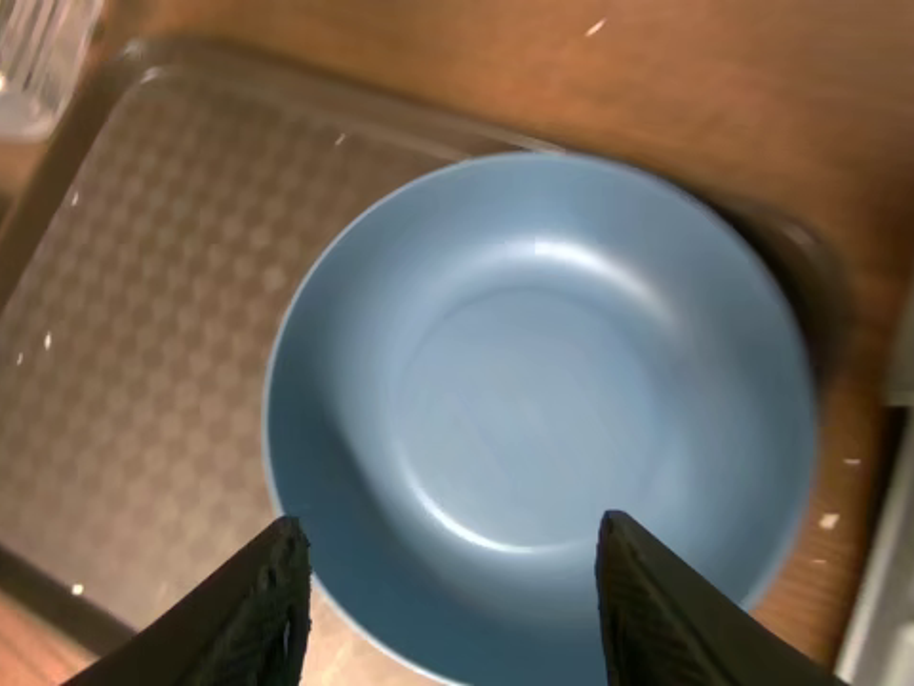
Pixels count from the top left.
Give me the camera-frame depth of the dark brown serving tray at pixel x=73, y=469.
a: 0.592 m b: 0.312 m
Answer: b
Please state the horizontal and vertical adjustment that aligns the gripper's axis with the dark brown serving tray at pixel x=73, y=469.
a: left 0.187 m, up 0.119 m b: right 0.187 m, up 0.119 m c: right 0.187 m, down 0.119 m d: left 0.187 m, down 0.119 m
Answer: d
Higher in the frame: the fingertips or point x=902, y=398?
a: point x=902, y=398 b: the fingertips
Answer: a
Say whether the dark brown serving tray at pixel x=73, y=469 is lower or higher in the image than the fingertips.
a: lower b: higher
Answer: b
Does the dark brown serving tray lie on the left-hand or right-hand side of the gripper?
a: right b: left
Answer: b
